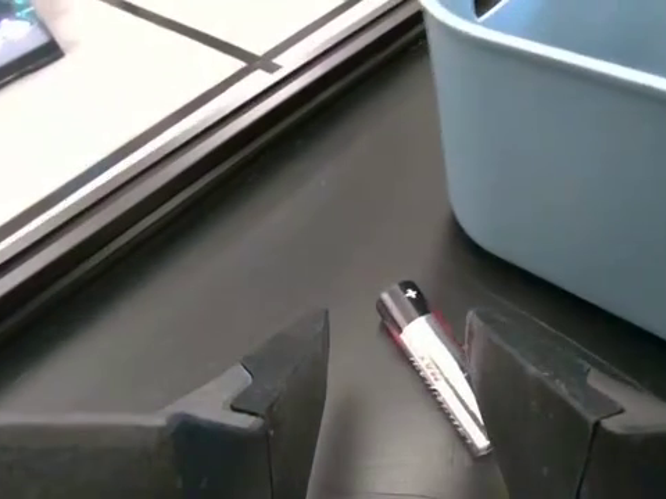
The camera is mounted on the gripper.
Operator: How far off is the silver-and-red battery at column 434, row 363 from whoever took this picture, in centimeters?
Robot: Somewhere near 12.3 centimeters.
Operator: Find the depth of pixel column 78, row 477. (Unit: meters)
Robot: Roughly 0.038 meters.
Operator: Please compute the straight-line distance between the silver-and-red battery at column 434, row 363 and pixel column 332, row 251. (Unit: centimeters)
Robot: 5.7 centimeters or so.
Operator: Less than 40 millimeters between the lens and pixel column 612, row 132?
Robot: no
